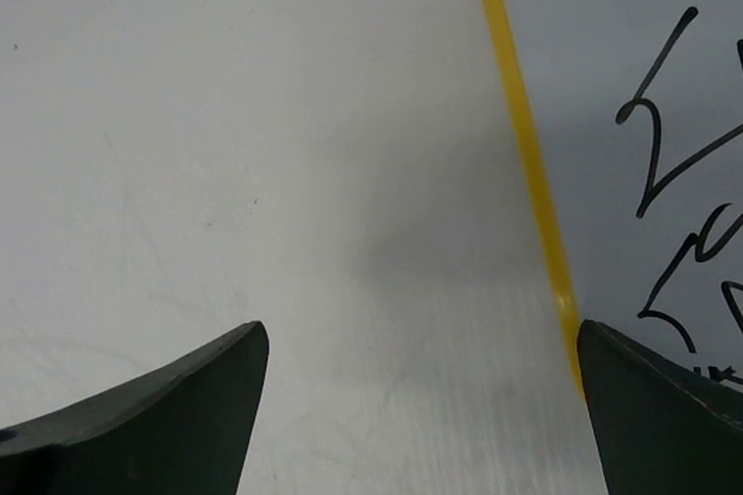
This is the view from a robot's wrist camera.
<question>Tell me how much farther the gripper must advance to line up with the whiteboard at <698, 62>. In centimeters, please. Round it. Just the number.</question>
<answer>4</answer>
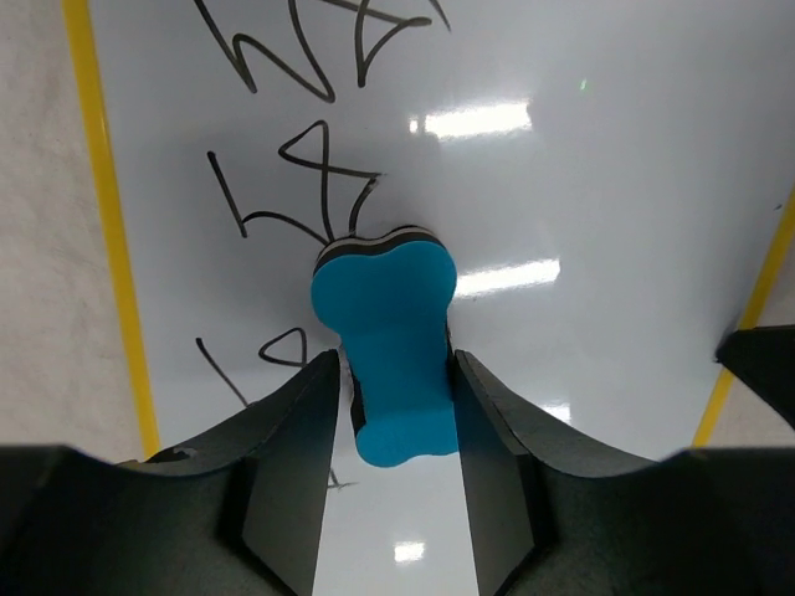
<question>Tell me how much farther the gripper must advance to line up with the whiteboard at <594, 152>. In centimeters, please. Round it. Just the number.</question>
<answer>4</answer>
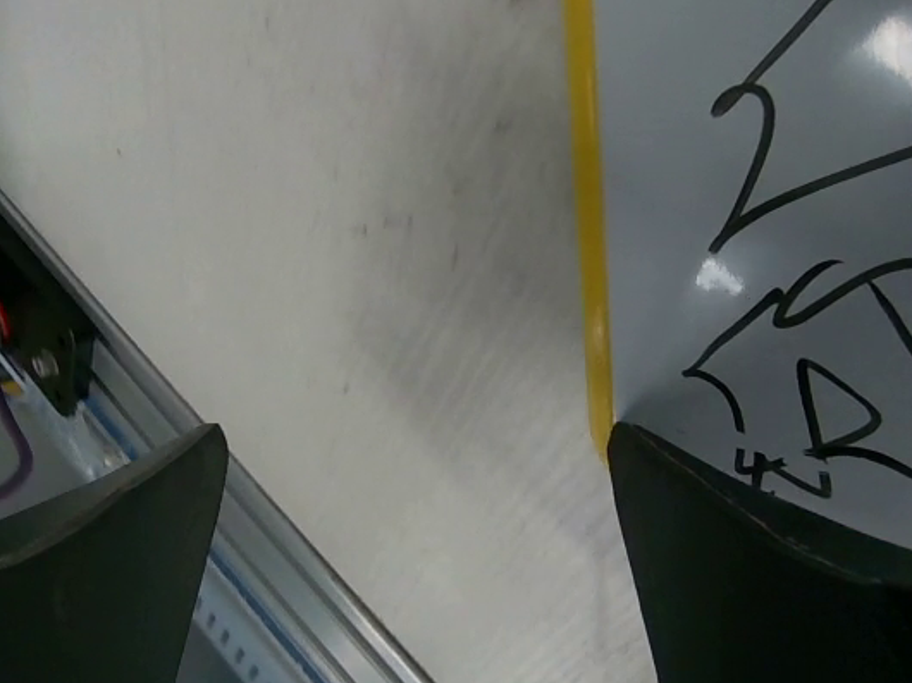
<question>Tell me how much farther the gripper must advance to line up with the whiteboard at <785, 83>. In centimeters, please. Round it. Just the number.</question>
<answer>3</answer>
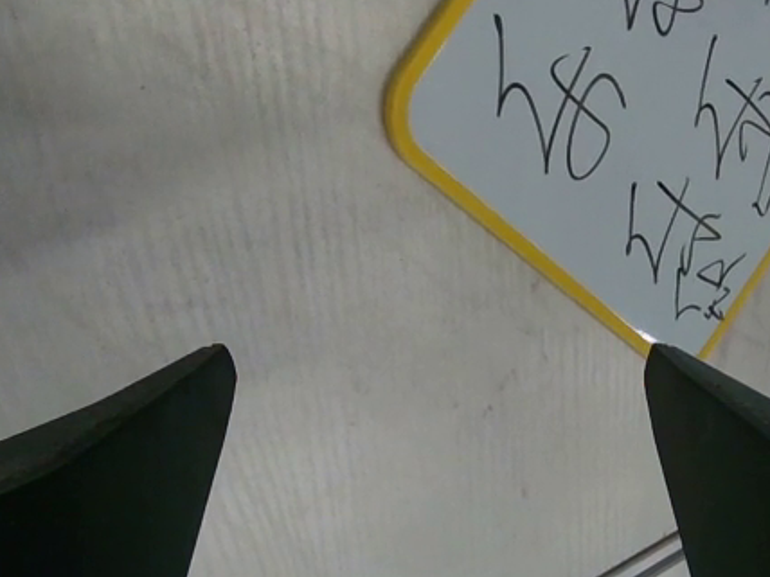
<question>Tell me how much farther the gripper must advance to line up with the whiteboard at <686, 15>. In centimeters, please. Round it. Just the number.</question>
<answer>16</answer>
